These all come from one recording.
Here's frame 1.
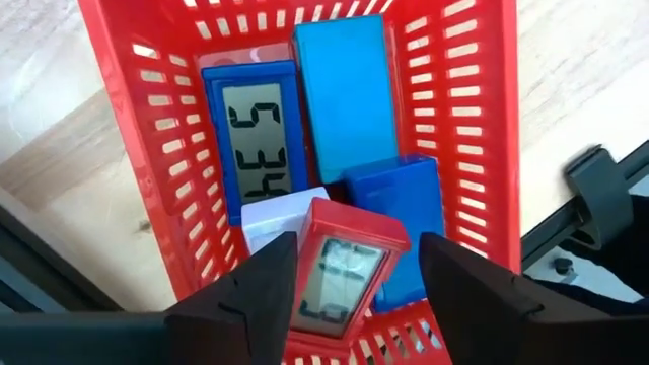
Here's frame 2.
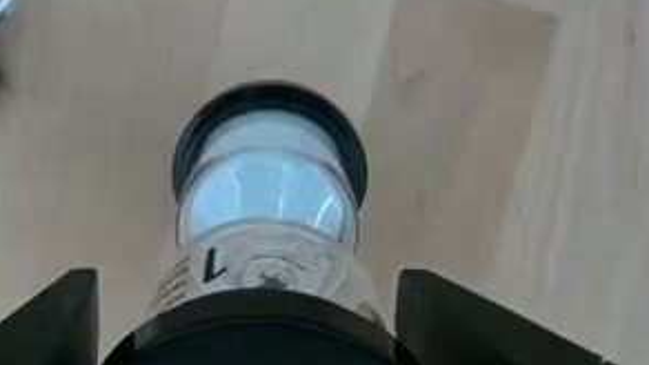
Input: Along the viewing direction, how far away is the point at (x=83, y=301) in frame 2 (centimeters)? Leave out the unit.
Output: 9
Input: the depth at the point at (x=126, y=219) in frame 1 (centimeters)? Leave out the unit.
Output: 16
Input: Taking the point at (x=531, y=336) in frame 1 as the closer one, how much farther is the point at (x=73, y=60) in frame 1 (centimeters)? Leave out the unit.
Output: 8
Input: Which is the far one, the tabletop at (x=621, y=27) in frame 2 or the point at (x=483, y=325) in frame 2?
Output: tabletop at (x=621, y=27) in frame 2
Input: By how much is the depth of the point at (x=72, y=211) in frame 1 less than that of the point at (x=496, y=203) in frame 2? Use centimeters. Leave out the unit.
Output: 6
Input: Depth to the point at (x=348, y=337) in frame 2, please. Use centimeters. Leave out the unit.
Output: 8
